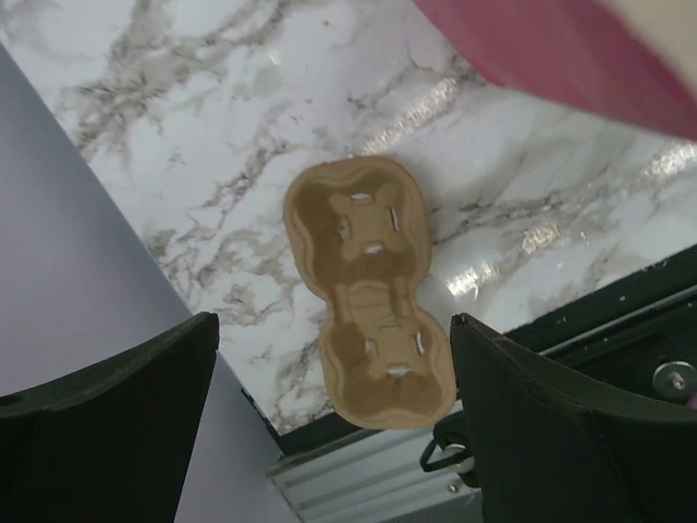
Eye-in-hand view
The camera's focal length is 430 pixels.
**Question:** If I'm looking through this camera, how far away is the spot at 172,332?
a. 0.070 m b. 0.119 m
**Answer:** b

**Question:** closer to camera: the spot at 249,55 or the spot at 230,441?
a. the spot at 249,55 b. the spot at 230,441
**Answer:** a

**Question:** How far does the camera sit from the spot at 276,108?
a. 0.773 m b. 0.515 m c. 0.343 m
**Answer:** c

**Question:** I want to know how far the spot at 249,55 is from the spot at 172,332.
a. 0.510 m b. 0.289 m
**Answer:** b

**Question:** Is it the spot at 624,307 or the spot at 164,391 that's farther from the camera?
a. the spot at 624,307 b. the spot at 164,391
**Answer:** a

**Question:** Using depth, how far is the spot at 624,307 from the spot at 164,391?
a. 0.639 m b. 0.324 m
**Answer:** b

